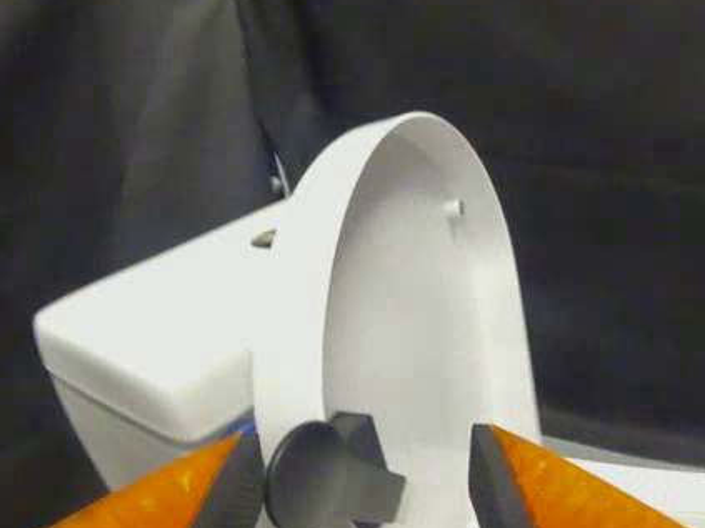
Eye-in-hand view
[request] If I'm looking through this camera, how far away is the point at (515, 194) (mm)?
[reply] 1016 millimetres
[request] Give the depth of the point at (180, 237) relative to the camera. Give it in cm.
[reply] 111.8 centimetres
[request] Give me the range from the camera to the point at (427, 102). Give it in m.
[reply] 1.037 metres
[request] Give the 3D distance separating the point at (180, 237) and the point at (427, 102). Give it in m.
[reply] 0.603 metres
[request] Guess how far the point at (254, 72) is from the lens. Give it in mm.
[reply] 1180 millimetres
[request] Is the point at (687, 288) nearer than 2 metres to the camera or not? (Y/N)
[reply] Y
